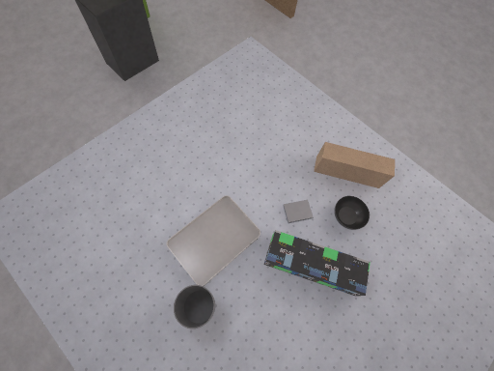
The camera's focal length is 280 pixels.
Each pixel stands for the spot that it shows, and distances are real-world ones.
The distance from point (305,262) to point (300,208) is 6.5 inches.
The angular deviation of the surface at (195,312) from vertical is 90°.
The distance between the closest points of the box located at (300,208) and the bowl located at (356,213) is 2.3 inches.
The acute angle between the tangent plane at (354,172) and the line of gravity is 0°.
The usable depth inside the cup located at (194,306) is 4.7 inches.
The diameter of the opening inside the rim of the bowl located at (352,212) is 3.8 inches.
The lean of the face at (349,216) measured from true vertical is 90°.
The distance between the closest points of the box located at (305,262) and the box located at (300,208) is 1.8 inches.
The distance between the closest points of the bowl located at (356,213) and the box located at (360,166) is 2.6 inches.
